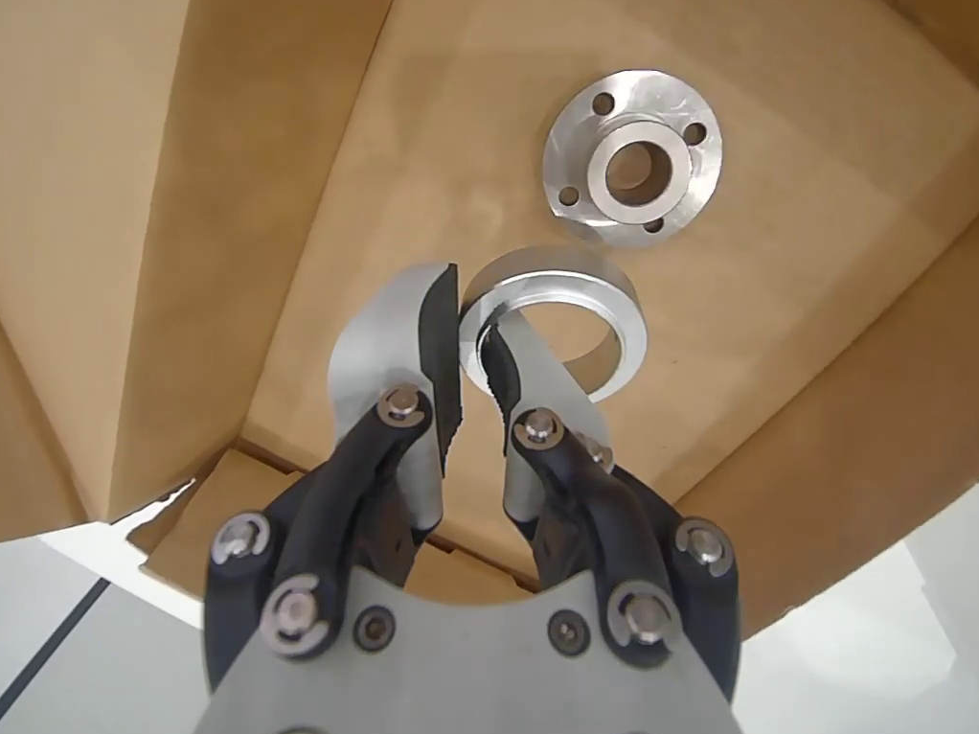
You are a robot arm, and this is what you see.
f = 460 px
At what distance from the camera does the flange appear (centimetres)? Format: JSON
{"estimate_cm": 14.7}
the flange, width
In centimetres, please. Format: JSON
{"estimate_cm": 5.5}
